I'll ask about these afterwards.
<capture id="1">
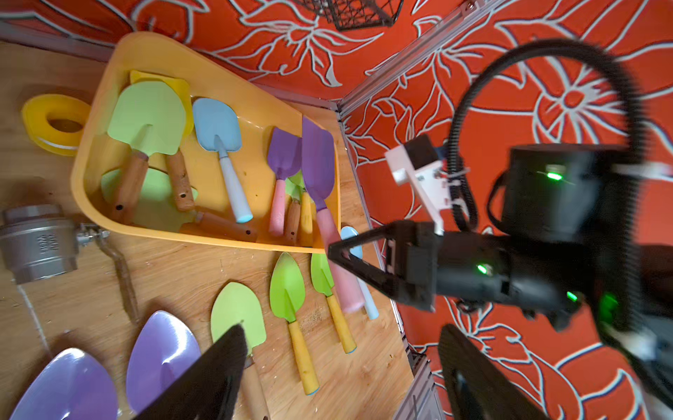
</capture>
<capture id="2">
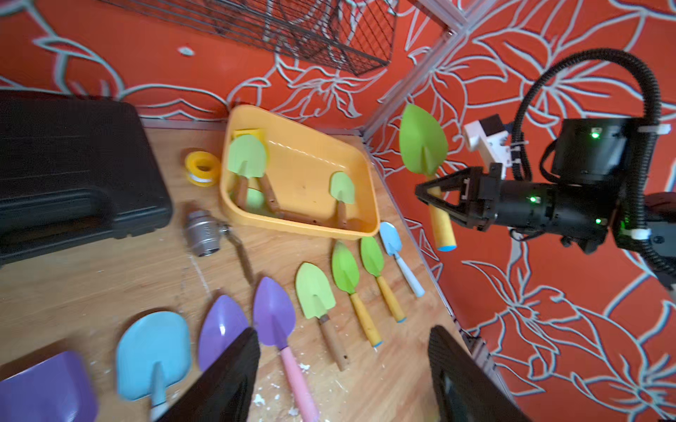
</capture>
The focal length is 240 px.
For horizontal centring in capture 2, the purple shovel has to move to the right.
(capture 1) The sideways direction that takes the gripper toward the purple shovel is left.
